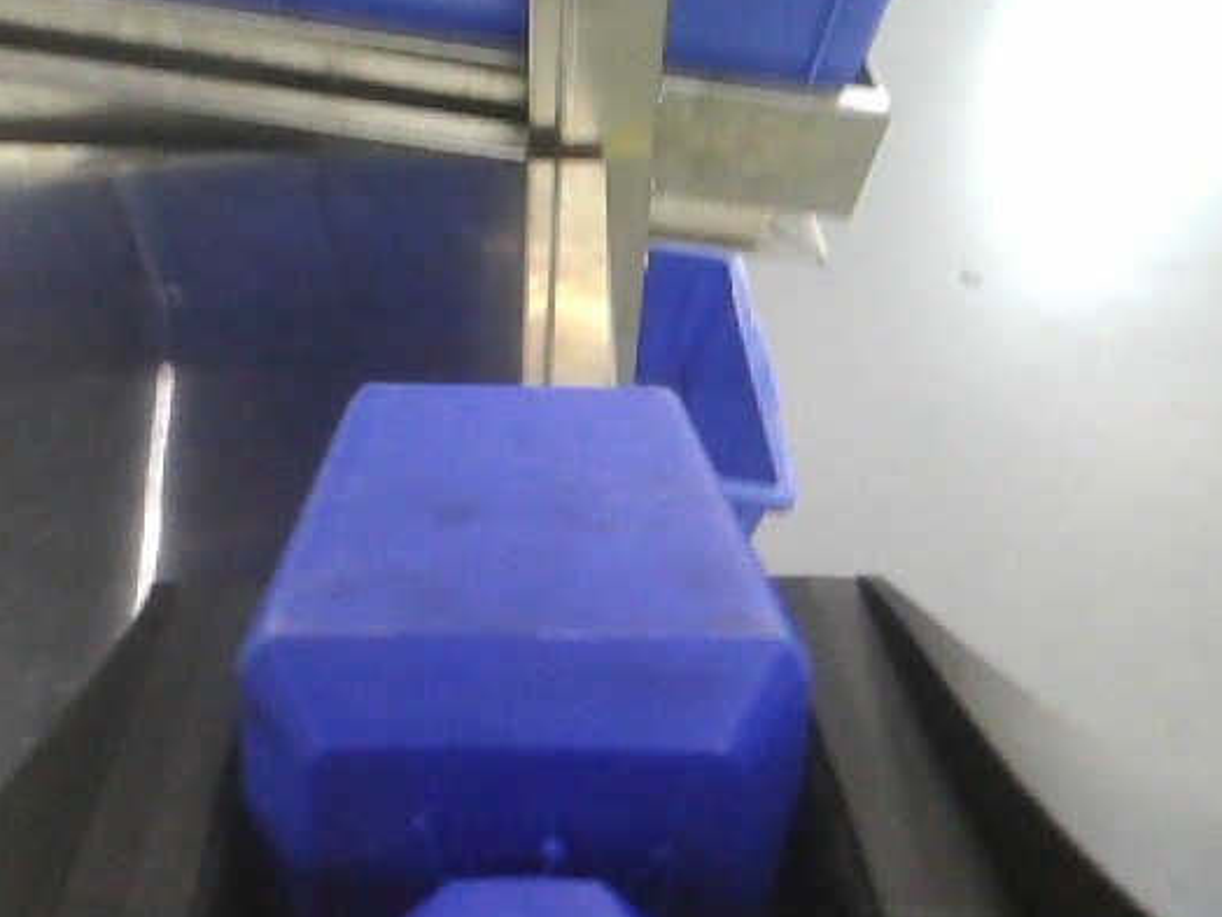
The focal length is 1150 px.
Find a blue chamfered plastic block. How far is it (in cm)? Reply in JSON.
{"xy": [525, 661], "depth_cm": 7.7}
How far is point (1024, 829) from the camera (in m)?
0.074
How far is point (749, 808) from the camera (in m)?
0.079
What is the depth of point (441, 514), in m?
0.101
